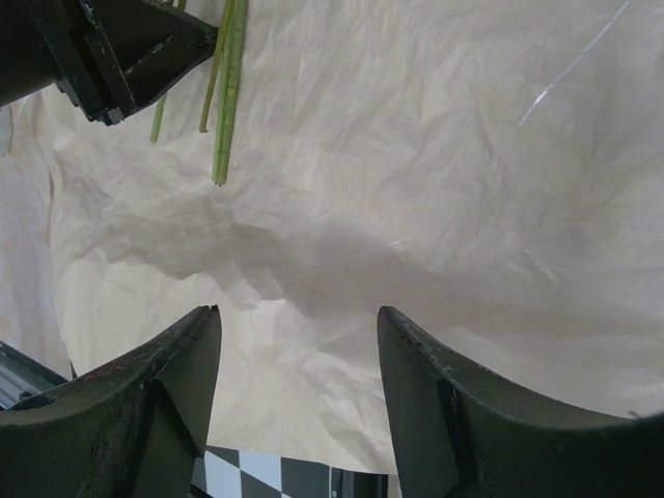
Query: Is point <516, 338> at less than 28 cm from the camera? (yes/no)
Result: yes
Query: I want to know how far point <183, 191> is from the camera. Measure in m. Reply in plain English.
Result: The estimated depth of point <183, 191> from the camera is 0.331 m.
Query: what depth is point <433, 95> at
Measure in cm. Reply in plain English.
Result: The distance between the lens and point <433, 95> is 20.1 cm.
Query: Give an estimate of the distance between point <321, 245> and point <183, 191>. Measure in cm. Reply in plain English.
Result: Going straight from point <321, 245> to point <183, 191> covers 13.6 cm.
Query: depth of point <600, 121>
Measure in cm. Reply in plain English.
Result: Looking through the camera, point <600, 121> is about 15.9 cm away.
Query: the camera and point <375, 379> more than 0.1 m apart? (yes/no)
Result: yes
